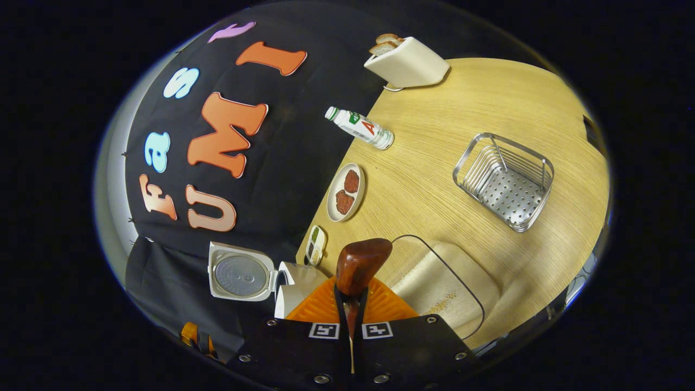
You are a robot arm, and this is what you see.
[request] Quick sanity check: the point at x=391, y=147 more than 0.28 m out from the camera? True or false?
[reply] True
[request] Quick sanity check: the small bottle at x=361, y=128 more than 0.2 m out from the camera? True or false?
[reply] True
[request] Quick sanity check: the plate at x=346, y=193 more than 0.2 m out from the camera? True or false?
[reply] True
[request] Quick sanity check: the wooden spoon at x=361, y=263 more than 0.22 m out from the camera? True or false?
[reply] False
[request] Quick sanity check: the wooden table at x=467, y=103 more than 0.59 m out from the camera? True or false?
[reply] False
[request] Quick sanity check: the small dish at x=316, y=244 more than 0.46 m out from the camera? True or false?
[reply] True
